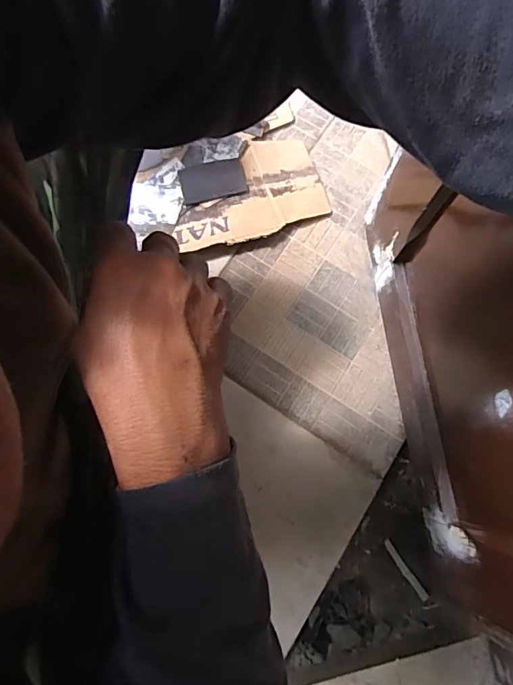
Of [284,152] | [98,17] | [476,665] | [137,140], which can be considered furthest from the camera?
[284,152]

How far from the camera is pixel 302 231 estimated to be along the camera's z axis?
2.733ft

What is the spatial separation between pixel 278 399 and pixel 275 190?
38.6 cm

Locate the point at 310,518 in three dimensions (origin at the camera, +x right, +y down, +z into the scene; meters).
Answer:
(0.084, 0.272, 0.709)

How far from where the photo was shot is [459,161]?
25.3cm

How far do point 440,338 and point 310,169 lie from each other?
0.394 meters

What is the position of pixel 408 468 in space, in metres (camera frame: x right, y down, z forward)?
(0.249, 0.207, 0.755)

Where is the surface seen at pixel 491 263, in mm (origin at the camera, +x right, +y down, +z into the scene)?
(373, -125, 734)

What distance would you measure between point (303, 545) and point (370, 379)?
28.2 cm

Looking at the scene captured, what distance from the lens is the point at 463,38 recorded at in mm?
207

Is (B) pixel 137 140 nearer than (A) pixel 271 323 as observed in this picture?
Yes

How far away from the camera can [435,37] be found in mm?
211

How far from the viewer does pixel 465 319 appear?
75.1 cm

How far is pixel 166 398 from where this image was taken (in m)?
0.207

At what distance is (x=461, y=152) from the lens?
248 mm

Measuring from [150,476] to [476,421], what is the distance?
1.509 ft

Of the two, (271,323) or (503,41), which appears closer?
(503,41)

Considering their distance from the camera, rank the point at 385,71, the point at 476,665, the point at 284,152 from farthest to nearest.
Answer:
the point at 284,152 > the point at 476,665 > the point at 385,71

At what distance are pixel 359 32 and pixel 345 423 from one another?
59.6 cm

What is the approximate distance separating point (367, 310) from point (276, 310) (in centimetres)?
15.9

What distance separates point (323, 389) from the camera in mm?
759

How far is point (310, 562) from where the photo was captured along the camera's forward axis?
2.236ft
